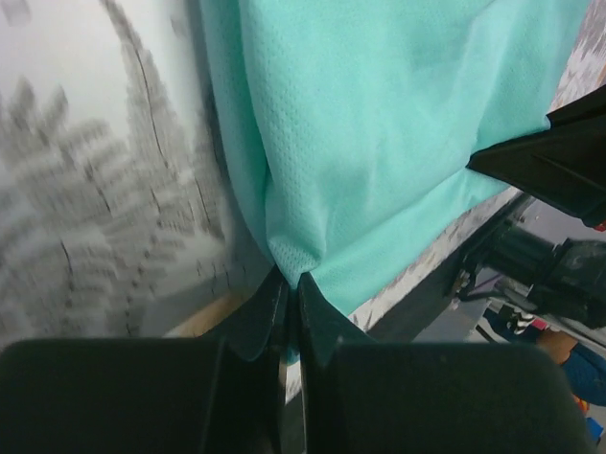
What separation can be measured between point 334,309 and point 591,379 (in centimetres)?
183.0

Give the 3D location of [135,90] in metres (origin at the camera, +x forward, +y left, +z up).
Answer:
(0.086, 0.039, 0.032)

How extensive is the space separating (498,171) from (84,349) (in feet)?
0.838

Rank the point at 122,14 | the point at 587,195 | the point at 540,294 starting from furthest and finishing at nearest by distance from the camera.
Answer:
1. the point at 540,294
2. the point at 587,195
3. the point at 122,14

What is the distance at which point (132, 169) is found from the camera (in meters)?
0.094

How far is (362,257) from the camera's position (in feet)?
0.584

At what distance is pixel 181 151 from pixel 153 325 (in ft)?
0.200

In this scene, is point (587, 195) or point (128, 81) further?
point (587, 195)

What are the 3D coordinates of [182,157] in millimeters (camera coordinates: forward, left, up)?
(103, 33, 19)

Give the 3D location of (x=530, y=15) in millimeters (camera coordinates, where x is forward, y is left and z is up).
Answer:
(196, -118, 110)

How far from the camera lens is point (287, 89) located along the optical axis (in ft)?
0.333

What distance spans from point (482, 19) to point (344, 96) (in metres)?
0.097

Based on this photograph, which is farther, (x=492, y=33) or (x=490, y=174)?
(x=490, y=174)

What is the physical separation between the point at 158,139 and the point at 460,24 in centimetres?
13.7

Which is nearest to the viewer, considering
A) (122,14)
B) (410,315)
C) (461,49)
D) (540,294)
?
(122,14)

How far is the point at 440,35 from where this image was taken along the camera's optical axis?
153mm

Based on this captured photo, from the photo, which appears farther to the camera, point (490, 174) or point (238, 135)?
point (490, 174)

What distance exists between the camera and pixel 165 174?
102mm

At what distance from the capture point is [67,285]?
0.315 ft

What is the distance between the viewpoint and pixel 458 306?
22.32 inches

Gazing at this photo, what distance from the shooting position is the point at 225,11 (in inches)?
3.51

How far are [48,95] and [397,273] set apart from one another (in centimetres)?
17.5

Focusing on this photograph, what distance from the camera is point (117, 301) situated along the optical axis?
110 millimetres
